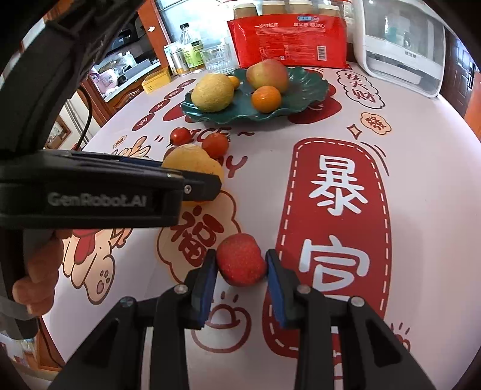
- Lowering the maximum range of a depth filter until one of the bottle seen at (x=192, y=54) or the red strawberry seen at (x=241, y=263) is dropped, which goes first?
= the bottle
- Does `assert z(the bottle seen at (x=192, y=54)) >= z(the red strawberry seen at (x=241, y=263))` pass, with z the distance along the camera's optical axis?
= yes
